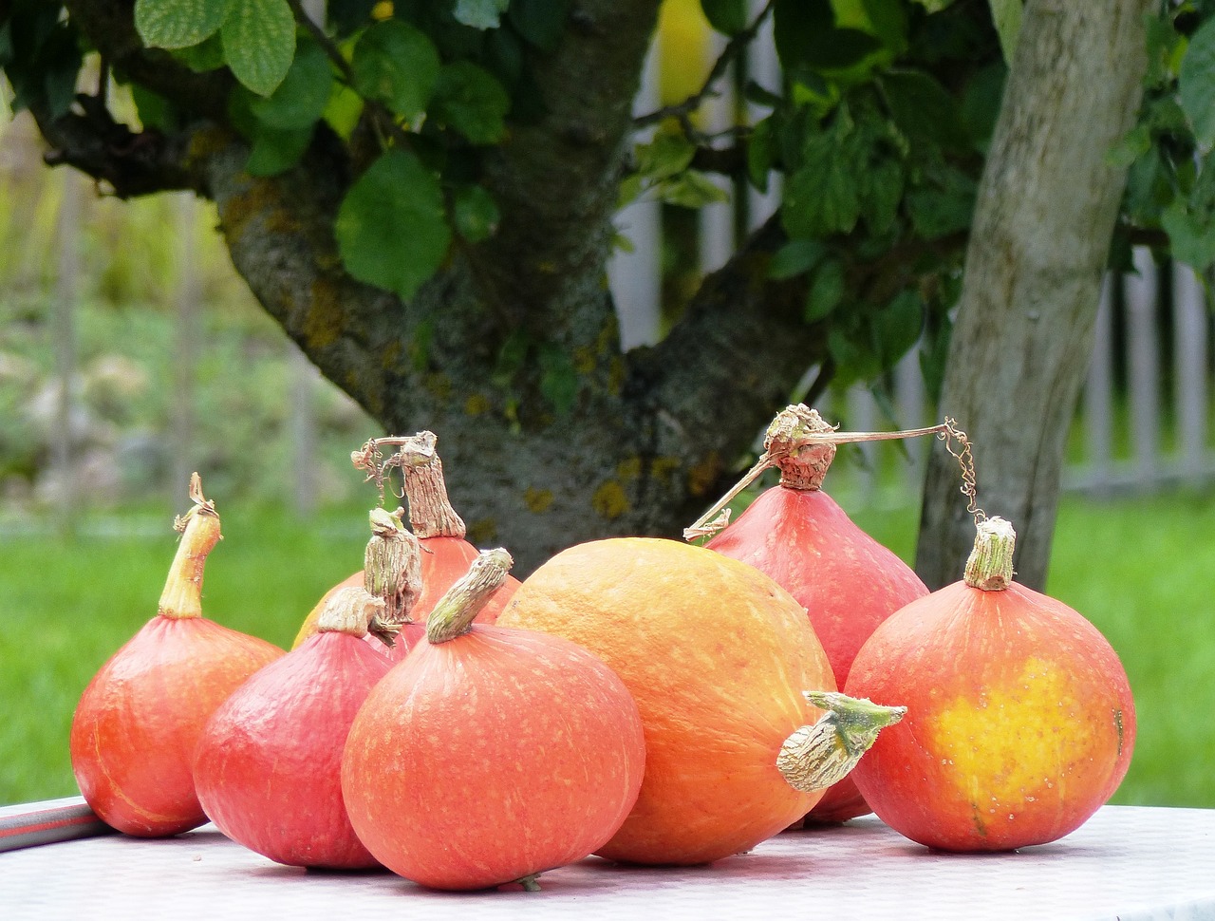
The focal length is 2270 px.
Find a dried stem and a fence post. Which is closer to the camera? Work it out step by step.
Dried stem: at (786, 452), depth ≈ 136.1 cm
Fence post: at (65, 352), depth ≈ 467.7 cm
Comparison: 136.1 < 467.7
Answer: dried stem
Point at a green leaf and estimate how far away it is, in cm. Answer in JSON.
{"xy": [394, 225], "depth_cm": 160.8}
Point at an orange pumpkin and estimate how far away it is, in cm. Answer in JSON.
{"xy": [690, 686], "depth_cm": 120.6}
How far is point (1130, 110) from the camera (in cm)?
158.6
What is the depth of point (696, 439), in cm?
189.2
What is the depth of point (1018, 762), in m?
1.214
